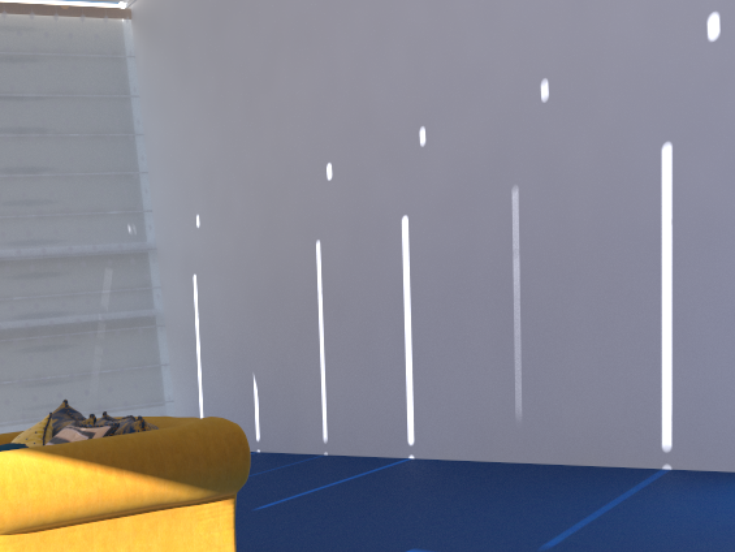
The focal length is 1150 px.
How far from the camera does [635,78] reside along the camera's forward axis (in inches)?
311

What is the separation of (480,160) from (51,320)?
6.91m

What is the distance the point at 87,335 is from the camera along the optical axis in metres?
14.3

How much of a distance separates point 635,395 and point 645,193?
1.38 meters

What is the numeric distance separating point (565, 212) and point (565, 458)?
1.83 meters

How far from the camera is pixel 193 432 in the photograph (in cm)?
424

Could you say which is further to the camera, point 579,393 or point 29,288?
point 29,288

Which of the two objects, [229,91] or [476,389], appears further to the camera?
[229,91]

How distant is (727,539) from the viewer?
208 inches

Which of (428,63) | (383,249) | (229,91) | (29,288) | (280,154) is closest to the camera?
(428,63)

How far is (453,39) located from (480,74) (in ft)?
1.53

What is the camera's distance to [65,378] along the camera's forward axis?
14.1 m

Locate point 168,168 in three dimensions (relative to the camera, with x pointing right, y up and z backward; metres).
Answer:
(-2.50, 1.34, -14.44)

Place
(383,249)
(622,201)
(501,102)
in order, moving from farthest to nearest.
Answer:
(383,249) > (501,102) > (622,201)

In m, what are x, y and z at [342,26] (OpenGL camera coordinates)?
(-0.24, 2.31, -10.87)

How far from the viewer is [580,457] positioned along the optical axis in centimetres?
854

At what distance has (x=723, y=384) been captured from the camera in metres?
7.42

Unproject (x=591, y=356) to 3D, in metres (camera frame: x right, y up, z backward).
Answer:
(1.61, -0.58, -8.40)

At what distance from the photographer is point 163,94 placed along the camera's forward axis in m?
14.4

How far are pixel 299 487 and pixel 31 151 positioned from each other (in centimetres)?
706

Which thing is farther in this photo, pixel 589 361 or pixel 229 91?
pixel 229 91

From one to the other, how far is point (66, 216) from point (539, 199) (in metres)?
7.51

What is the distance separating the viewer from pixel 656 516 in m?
6.07
